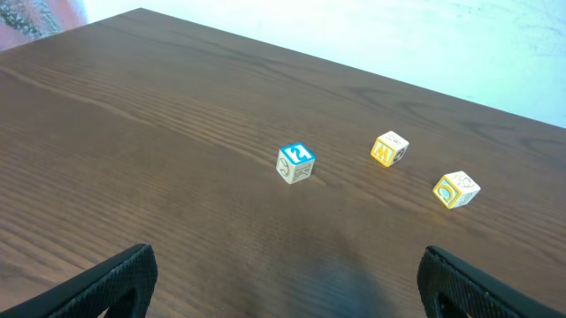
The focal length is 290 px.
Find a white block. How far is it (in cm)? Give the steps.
Position in the image: (392, 145)
Opposite edges: (380, 162), (398, 135)
Apparent size = √((398 - 380)² + (162 - 135)²) = 32 px
True size ≈ 4.1 cm
Depth = focal length · true size / apparent size = 290 · 4.1 / 32 = 37.2 cm
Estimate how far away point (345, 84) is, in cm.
52.0
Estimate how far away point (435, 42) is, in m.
0.542
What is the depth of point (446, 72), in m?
0.565
